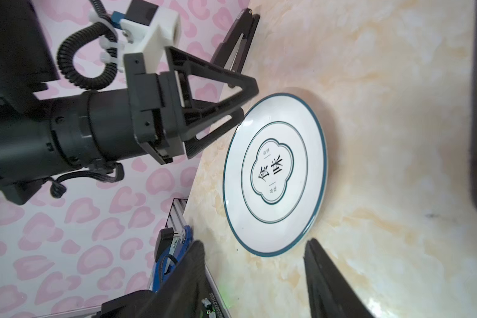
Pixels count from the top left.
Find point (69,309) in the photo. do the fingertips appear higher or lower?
Higher
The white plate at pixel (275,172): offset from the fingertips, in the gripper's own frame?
3.6 cm to the right, 8.8 cm down, 17.5 cm forward
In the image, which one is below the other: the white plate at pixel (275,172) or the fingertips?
The fingertips
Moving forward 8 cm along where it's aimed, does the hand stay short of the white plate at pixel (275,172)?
Yes
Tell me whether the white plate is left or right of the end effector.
Right
